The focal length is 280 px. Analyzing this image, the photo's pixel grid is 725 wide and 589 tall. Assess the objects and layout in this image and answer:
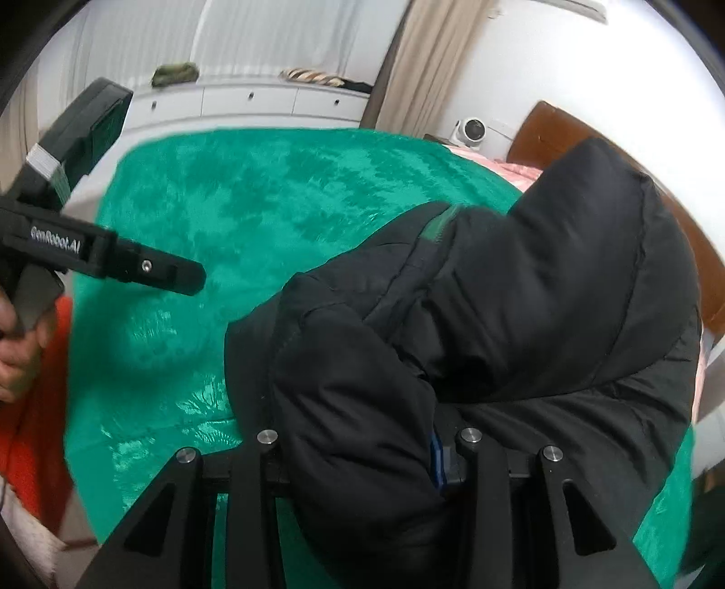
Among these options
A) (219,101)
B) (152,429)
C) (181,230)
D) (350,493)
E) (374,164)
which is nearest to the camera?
(350,493)

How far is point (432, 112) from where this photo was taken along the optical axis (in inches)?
70.77

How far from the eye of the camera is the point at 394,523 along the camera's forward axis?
0.202 ft

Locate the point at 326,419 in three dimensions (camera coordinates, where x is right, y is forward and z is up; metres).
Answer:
(-0.012, 0.077, -0.032)

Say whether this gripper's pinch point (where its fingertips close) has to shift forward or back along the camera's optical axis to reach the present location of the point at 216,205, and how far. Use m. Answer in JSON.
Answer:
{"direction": "forward", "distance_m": 0.191}

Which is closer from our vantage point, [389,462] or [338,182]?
[389,462]

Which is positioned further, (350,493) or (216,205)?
(216,205)

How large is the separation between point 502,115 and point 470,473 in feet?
7.36

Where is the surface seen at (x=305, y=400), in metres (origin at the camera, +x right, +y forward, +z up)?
(-0.019, 0.083, -0.028)

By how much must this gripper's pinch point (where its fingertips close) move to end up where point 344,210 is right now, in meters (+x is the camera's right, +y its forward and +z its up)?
(-0.034, 0.251, 0.180)

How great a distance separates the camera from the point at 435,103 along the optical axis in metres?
1.74

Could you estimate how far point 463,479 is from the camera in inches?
2.50

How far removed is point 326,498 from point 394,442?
2.6 centimetres

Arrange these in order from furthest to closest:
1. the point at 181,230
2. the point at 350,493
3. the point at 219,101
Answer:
the point at 219,101 → the point at 181,230 → the point at 350,493

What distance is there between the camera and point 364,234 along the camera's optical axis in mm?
352

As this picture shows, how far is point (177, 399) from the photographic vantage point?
16.2 cm

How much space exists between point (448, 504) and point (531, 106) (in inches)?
85.06

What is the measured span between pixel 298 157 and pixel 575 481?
574 mm

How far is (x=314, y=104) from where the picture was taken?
149.9 cm

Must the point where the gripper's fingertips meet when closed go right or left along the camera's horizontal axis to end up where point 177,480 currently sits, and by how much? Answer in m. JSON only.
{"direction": "left", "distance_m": 0.051}

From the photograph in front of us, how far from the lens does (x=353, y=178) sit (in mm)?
462

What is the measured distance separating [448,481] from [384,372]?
39mm

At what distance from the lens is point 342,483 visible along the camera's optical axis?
6.7 cm

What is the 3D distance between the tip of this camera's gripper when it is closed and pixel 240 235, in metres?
0.25

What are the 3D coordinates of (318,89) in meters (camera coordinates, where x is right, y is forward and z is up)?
(-0.330, 1.422, 1.485)

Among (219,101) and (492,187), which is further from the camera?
(219,101)

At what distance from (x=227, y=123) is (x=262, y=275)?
1.69 meters
